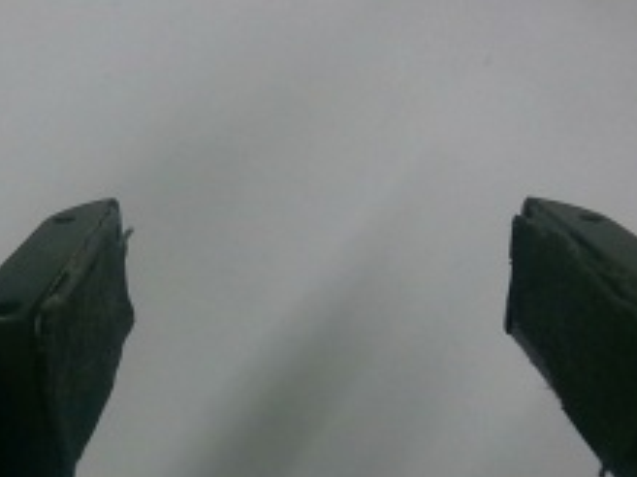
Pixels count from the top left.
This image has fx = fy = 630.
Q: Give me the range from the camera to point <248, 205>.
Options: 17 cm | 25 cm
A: 17 cm
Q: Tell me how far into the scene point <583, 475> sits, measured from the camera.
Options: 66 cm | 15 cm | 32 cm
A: 15 cm
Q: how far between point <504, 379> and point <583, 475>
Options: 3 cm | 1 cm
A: 3 cm
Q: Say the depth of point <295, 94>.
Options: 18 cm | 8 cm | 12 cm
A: 18 cm
